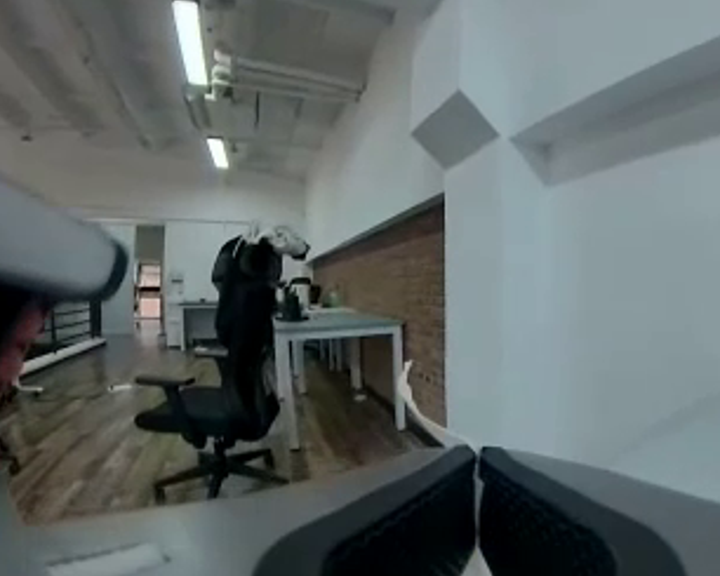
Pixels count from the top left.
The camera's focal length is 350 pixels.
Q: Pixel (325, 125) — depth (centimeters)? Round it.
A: Approximately 501 cm.
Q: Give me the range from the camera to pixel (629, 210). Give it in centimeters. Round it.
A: Approximately 79 cm.
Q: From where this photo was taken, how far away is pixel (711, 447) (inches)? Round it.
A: Approximately 13 in.
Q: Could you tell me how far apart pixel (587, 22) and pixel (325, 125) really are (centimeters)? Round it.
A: Approximately 471 cm.
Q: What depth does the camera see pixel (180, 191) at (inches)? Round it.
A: Approximately 245 in.
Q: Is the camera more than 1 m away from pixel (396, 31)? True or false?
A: True.
